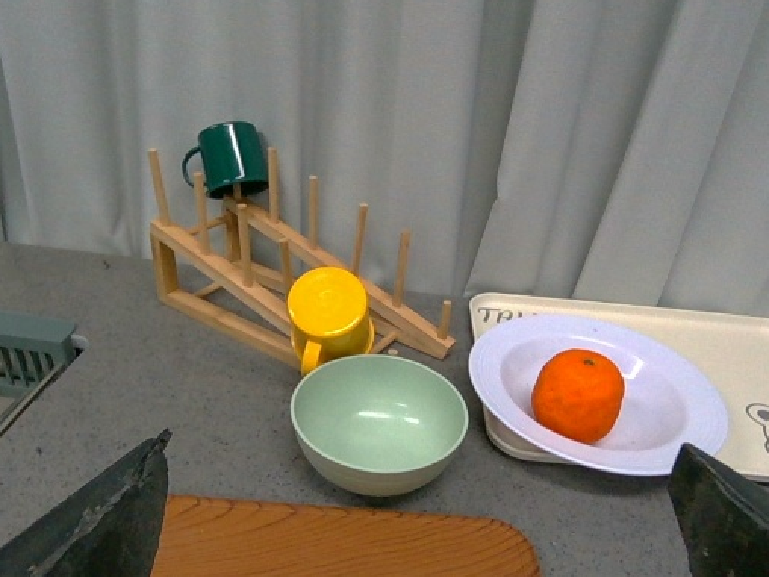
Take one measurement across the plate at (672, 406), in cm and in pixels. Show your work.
Actual size: about 22.8 cm
Edges: (469, 356), (727, 433)
Size in pixels = sqrt((727 - 469)^2 + (433 - 356)^2) = 269 px
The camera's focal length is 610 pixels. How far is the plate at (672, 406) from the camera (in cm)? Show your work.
Depth = focal length * actual size / size in pixels = 610 * 22.8 / 269 = 51.7 cm
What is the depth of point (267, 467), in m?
0.492
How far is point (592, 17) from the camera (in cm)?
56.0
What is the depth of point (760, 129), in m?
0.599
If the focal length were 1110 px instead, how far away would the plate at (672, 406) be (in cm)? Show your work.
Depth = focal length * actual size / size in pixels = 1110 * 22.8 / 269 = 94.1 cm
